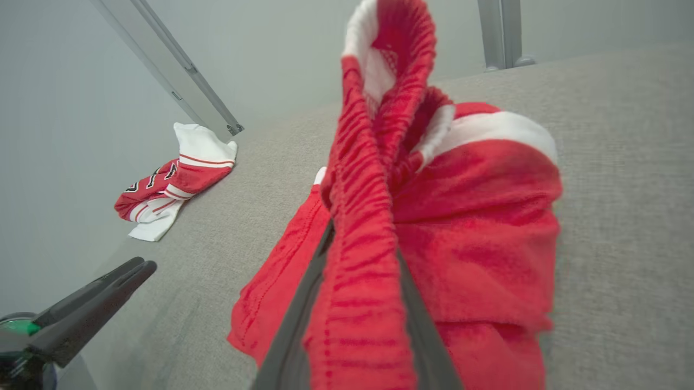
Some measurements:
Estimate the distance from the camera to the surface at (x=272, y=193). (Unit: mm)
It's 310 mm away.
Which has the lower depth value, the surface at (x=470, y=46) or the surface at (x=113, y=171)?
The surface at (x=470, y=46) is closest.
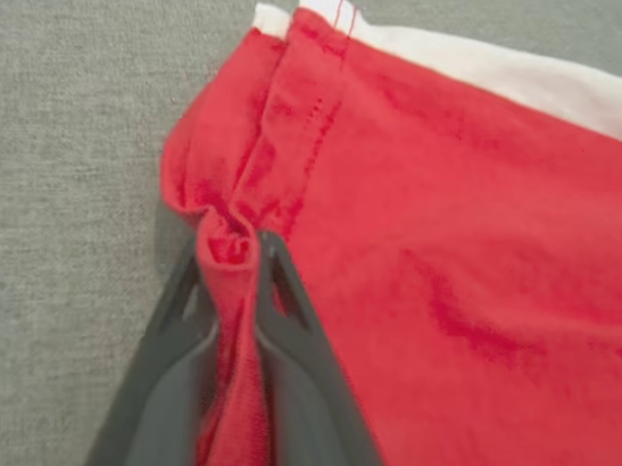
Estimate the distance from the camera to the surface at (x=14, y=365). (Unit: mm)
It's 99 mm away.
